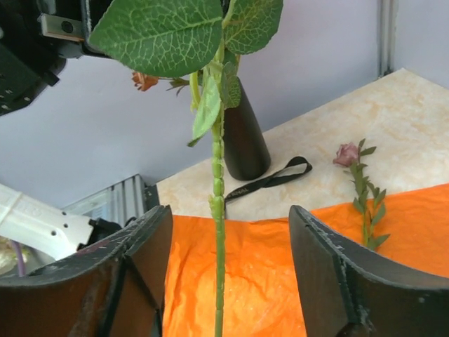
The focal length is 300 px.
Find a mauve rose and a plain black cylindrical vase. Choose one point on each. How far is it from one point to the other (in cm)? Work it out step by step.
Mauve rose: pixel (346, 157), depth ≈ 58.3 cm
Plain black cylindrical vase: pixel (248, 159), depth ≈ 62.3 cm
Offset in the image plane ≈ 18.9 cm
Depth offset = 62.3 - 58.3 = 4.0 cm
Distance = √(offset in the image plane² + depth offset²) = √(18.9² + 4.0²) = 19.3 cm
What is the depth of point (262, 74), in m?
0.736
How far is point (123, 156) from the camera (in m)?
0.752
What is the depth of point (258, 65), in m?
0.720
